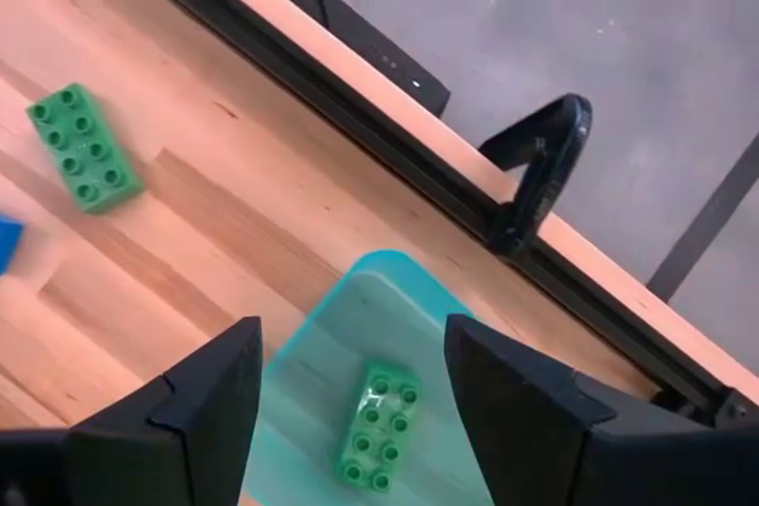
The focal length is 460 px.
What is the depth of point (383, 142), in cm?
25.6
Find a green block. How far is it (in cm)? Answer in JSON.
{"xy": [101, 178], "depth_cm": 24.6}
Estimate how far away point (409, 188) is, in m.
0.276
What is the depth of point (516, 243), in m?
0.243
